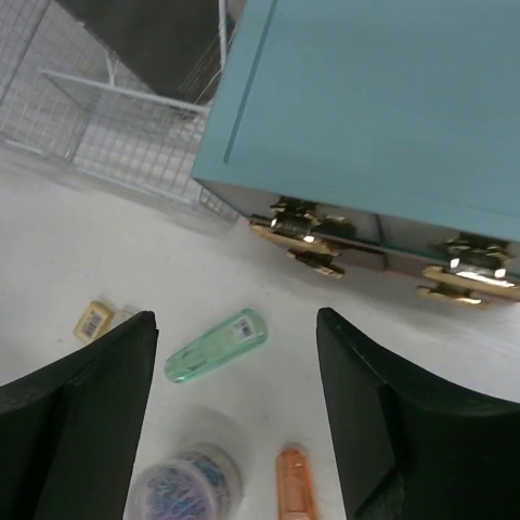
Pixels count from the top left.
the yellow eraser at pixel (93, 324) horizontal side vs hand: Left.
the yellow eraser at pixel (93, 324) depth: 35 cm.
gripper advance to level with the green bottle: 8 cm.
